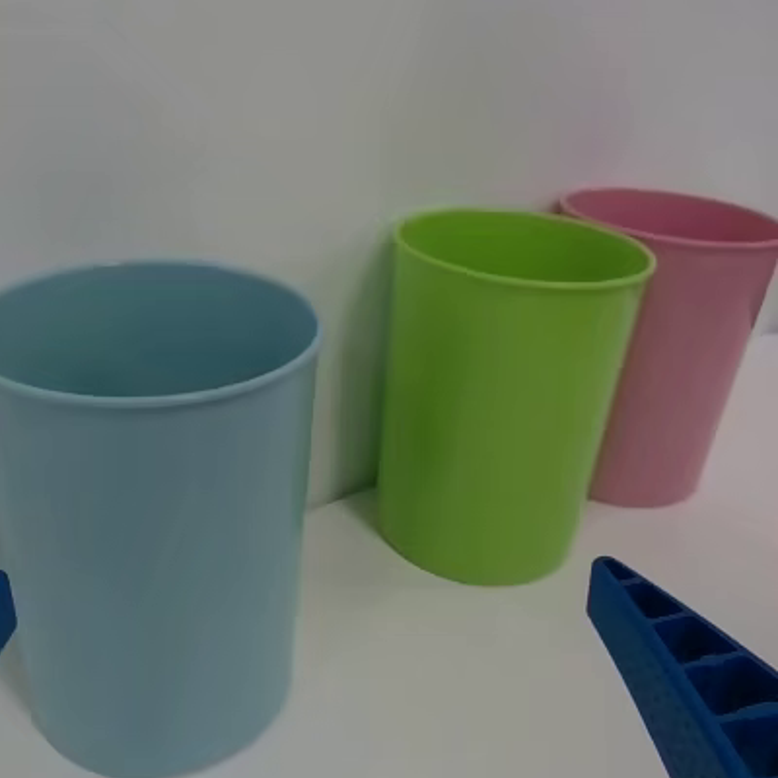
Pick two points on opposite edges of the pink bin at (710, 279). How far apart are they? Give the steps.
Real size ≈ 26.1 cm
Edges: (669, 193), (669, 502)
Apparent size = 502 - 193 = 309 px
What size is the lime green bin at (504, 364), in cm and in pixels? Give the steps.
Real size ≈ 26.5 cm
Edges: (501, 582), (526, 212)
Apparent size = √((526 - 501)² + (582 - 212)²) = 371 px
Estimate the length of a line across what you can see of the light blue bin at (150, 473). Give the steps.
Real size ≈ 26.6 cm
Edges: (141, 263), (141, 777)
Apparent size = 777 - 263 = 514 px
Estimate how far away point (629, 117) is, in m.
0.626
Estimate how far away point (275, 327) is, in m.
0.400
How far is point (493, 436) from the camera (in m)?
0.474
